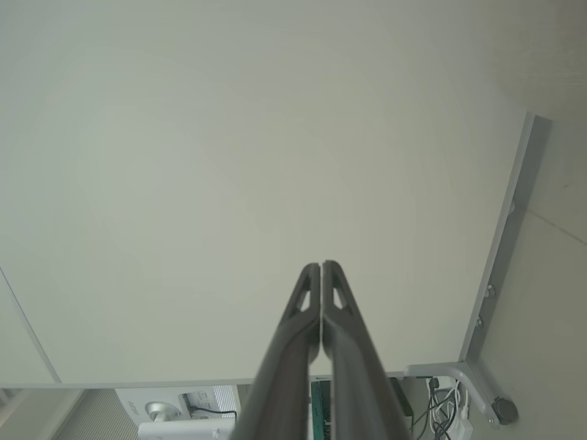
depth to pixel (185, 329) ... 78.8 cm.
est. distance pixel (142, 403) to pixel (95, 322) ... 62.9 cm.
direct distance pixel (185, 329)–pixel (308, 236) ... 41.5 cm.
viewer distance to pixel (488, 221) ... 66.9 cm.
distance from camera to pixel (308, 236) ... 69.2 cm.
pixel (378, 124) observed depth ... 60.5 cm.
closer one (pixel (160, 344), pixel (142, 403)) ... Pixel (160, 344).
